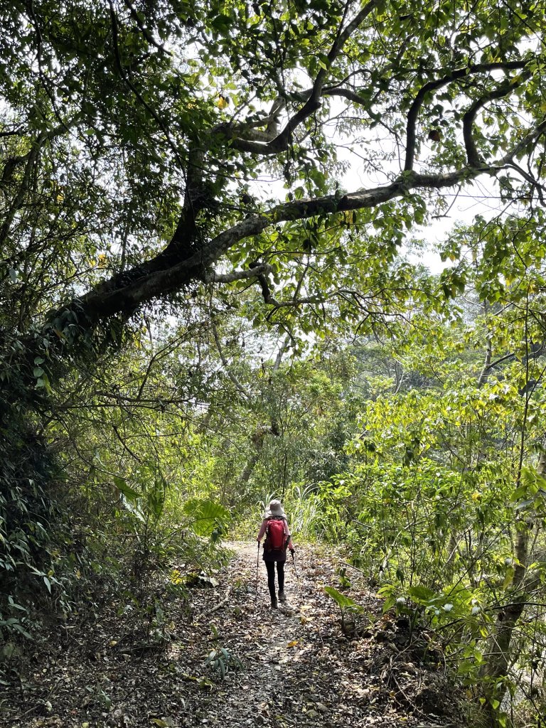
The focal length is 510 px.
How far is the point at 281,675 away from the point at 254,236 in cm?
474

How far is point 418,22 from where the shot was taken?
526 centimetres

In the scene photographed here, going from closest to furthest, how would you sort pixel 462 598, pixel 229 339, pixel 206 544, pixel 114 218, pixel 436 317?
pixel 462 598, pixel 114 218, pixel 206 544, pixel 229 339, pixel 436 317

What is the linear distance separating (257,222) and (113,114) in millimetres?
1764

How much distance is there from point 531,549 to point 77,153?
6.58 metres

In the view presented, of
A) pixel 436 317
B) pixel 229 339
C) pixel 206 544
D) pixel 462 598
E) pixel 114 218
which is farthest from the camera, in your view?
pixel 436 317

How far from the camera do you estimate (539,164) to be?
5133 mm

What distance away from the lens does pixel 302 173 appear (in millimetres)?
5012

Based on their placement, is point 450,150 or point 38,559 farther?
point 450,150

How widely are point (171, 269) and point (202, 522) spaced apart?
275 centimetres

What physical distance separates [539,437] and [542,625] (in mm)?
3734

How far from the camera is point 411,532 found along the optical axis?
5648 millimetres

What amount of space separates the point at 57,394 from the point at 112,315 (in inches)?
36.3

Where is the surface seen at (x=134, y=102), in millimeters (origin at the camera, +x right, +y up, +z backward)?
(-1276, 2405, -4672)

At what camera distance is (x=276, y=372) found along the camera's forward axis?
11.7m

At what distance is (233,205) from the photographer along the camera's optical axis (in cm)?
513

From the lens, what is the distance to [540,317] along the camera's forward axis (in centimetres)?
603

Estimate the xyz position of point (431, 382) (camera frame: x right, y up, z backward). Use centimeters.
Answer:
(900, -107, -2884)

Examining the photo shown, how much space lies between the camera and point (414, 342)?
799 centimetres

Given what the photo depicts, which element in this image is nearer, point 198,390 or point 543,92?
point 543,92

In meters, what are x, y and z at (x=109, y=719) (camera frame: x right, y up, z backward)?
(-1.28, -2.79, -3.99)

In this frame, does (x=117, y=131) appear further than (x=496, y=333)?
No

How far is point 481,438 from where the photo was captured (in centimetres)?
693
